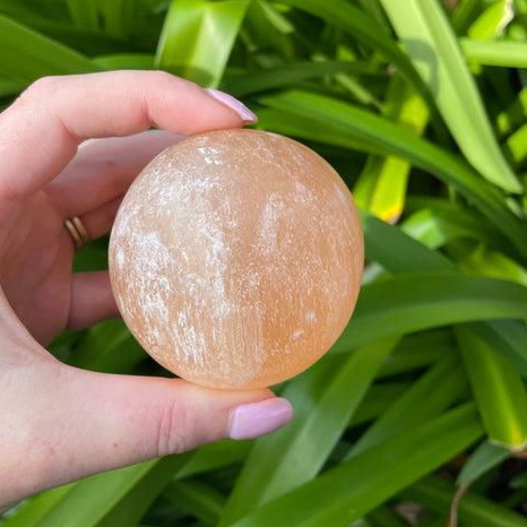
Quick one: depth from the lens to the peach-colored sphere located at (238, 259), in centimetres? Close to 23.1cm.
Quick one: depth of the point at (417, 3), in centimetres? Close to 34.2cm.
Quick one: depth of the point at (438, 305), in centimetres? Close to 30.7cm.
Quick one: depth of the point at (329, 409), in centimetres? Close to 31.6cm.
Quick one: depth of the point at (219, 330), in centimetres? Close to 23.4cm.
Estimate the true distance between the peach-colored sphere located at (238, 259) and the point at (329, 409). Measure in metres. Straight line: 0.108m.
